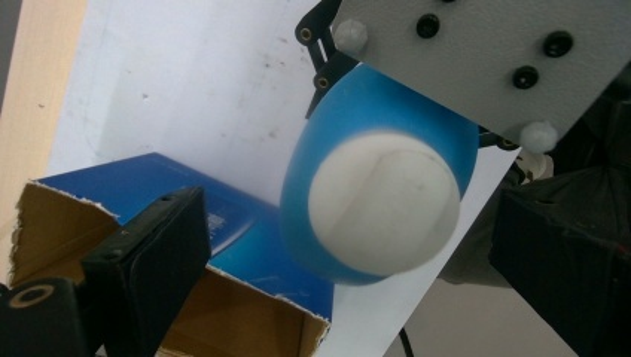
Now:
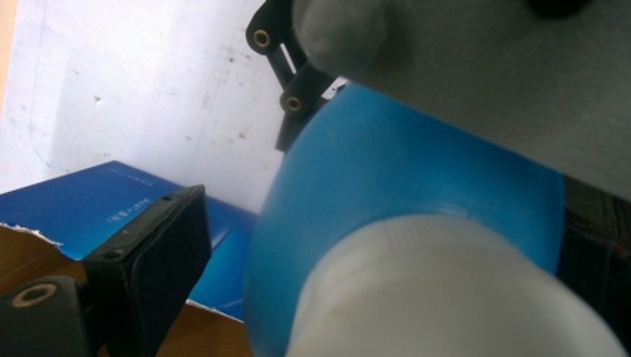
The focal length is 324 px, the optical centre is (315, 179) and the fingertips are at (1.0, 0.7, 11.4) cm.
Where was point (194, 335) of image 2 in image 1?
[213, 316]
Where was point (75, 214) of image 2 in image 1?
[126, 193]
